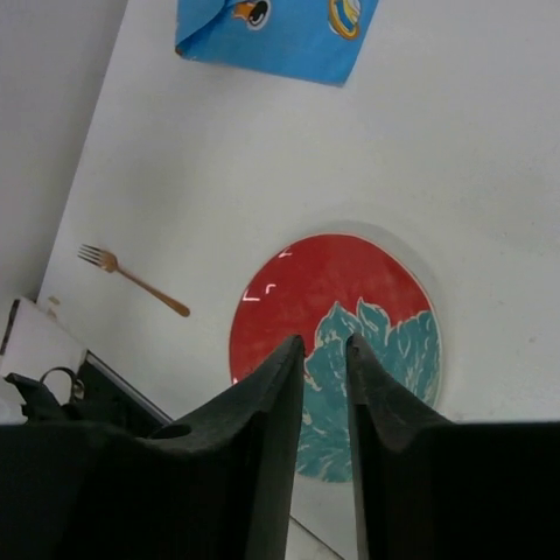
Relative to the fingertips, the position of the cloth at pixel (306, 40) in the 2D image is higher.
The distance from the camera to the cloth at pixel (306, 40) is 467 mm.
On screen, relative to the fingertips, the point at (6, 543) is lower.
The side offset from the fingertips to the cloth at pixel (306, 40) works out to 28 mm to the left.
